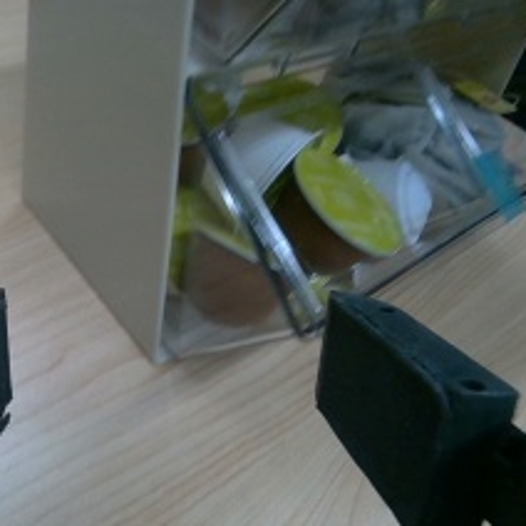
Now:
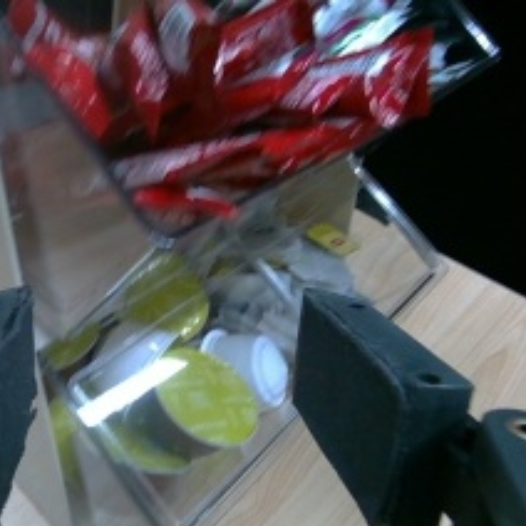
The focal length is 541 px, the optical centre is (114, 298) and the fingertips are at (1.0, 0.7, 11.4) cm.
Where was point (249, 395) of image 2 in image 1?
[392, 215]
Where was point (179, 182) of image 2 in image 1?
out of view
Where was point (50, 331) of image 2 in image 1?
[205, 58]
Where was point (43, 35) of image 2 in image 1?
out of view
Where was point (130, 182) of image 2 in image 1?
out of view
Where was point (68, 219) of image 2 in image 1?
out of view
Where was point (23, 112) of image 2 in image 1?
out of view
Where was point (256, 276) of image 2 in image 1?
[402, 108]
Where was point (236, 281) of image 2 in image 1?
[376, 112]
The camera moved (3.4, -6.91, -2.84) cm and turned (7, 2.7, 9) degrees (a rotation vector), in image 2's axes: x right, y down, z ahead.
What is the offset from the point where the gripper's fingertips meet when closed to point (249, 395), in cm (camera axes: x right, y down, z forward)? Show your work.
Match in image 1: (392, 215)
Lens distortion: small
With the camera's turn undone = (392, 215) rotated by (-7, -2.7, -9) degrees = (346, 244)
Shift in y = 244 − 395 = -151 px
Pixels from centre = 244 − 298 = -54 px
Depth = (focal length × move down − pixels from centre × move ahead) / shift = (541 × (-6.91) − (-54) × (-2.84)) / (-151) = (-3738.31 − 153.36) / (-151) = -3891.67 / (-151) = 25.8 cm
Right of the camera = (x − centre x) × depth / focal length = (249 − 114) × 25.8 / 541 = 6.4 cm
Down from the camera = (y − centre y) × depth / focal length = (395 − 298) × 25.8 / 541 = 4.6 cm
Offset = (right, down, depth) − fingertips = (6.4, 4.6, 25.8) − (1.0, 0.7, 11.4) = (5.4, 3.9, 14.4) cm
Between the fingers? no
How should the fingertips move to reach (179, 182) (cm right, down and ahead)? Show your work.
Match in image 1: out of view, so can't triangulate
Depth by eye ≈ 13.7 cm
Right of the camera = (x − centre x) × depth / focal length = (179 − 114) × 13.7 / 541 = 1.6 cm
Down from the camera = (y − centre y) × depth / focal length = (182 − 298) × 13.7 / 541 = -2.9 cm
Offset = (right, down, depth) − fingertips = (1.6, -2.9, 13.7) − (1.0, 0.7, 11.4) = (0.6, -3.6, 2.3) cm
Between the fingers? no
